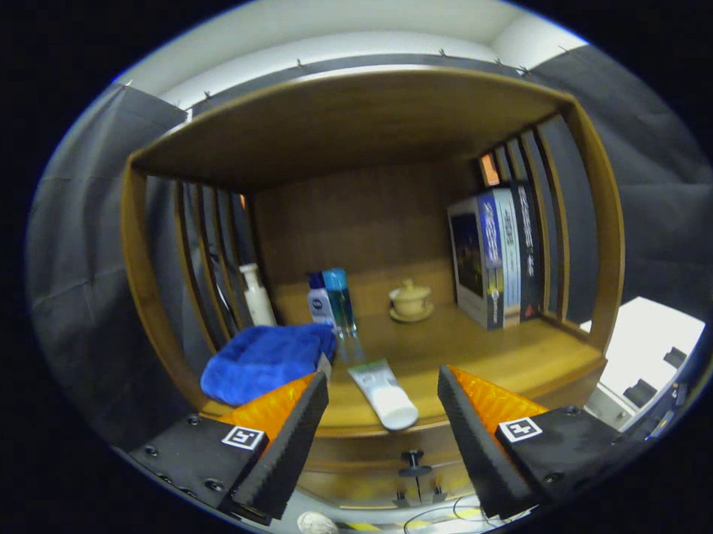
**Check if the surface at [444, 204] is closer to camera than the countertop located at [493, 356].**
No

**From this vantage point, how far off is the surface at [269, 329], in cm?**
37.9

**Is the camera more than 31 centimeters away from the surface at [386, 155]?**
Yes

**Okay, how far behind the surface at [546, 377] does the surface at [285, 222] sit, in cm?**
34.3

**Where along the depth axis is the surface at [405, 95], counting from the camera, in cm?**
19.8

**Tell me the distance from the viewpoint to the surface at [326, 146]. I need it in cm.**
33.8

